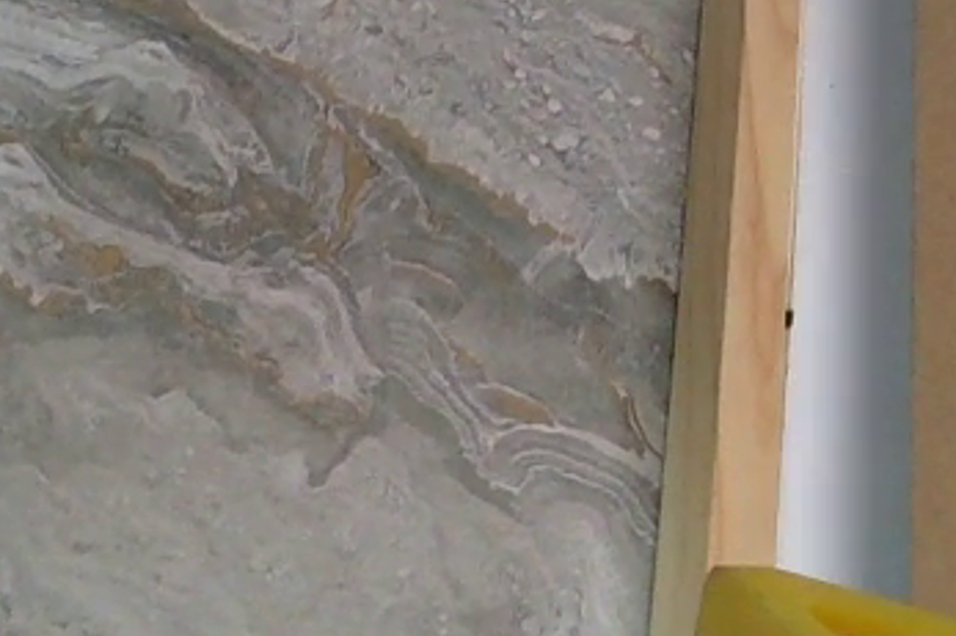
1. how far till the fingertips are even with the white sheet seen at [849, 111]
169 mm
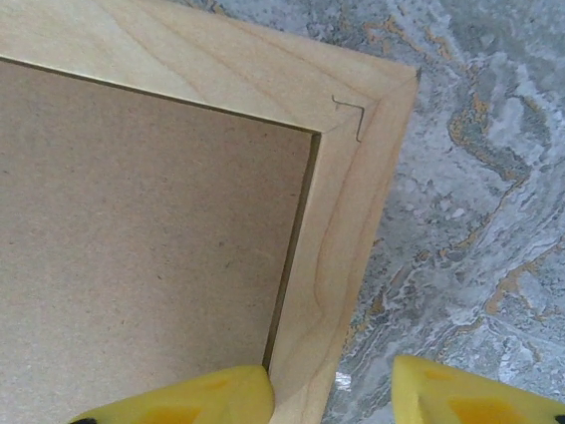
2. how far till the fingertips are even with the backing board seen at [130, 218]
11 mm
